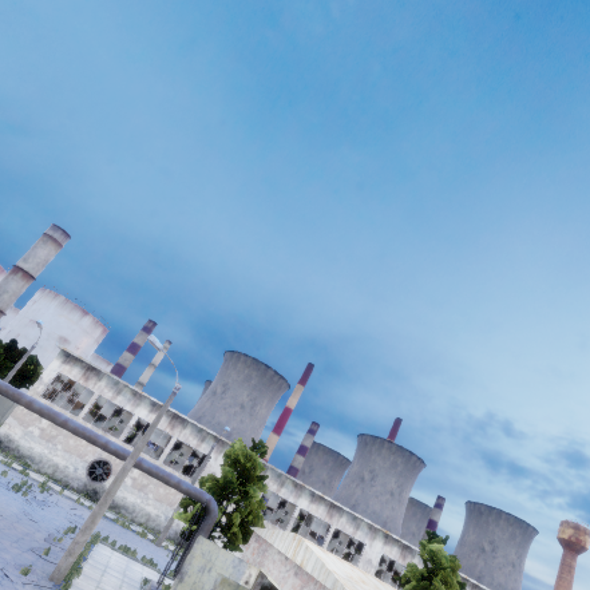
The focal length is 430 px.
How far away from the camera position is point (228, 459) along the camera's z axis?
24.9 meters

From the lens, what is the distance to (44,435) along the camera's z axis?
119 ft

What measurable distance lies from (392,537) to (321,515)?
8106mm

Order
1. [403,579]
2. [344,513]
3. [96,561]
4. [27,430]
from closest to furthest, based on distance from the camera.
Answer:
[96,561], [403,579], [27,430], [344,513]

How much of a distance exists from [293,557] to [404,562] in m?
35.6

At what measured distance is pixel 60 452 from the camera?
3608 centimetres

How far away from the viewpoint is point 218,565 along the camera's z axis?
15.9 m

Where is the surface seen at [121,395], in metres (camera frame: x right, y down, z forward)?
(-16.29, 9.64, 39.18)

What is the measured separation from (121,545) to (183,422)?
15.4 m

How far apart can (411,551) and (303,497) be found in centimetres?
1305

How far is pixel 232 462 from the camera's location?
2473 centimetres

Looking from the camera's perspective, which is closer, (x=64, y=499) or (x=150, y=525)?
(x=64, y=499)

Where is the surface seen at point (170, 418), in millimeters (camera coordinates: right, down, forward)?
(-11892, 11986, 39753)

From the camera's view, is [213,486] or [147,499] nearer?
[213,486]

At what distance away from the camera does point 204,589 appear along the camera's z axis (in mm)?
15510

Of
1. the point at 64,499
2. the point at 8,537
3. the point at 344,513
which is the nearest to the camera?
the point at 8,537

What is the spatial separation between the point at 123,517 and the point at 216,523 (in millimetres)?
17705

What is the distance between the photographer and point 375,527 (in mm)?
41734

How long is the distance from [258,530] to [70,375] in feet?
92.2

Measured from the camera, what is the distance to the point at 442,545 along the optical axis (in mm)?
25463

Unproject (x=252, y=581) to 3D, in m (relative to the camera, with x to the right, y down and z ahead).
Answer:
(-1.68, 11.23, 15.64)

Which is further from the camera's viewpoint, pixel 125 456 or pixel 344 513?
pixel 344 513

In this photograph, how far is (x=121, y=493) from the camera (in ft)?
119
